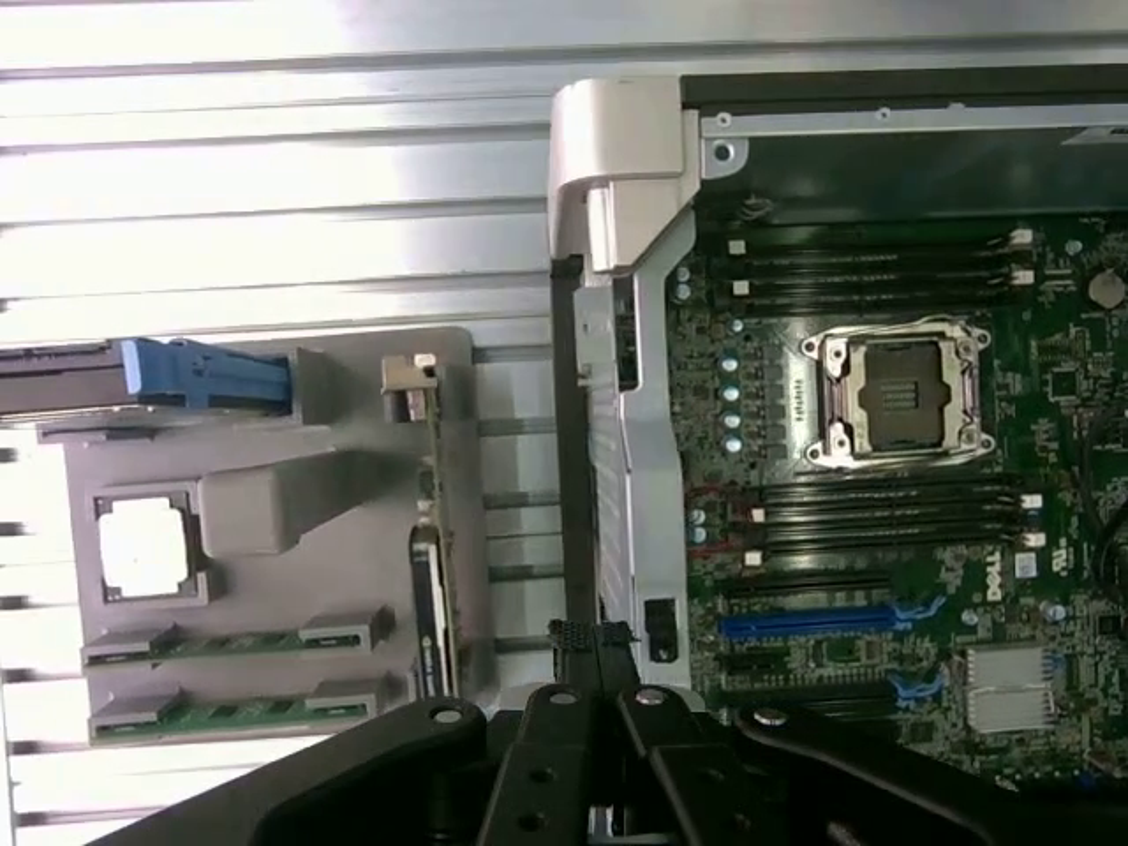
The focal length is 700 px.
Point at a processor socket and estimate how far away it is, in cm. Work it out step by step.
Pixel: (903, 379)
Endpoints: (822, 397), (977, 389)
Size in pixels = sqrt((977 - 822)**2 + (397 - 389)**2) = 155 px
Real size ~ 8.4 cm
Distance = focal length * real size / size in pixels = 700 * 8.4 / 155 = 37.9 cm
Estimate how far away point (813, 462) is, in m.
0.364
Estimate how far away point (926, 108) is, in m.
0.212
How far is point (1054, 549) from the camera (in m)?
0.370
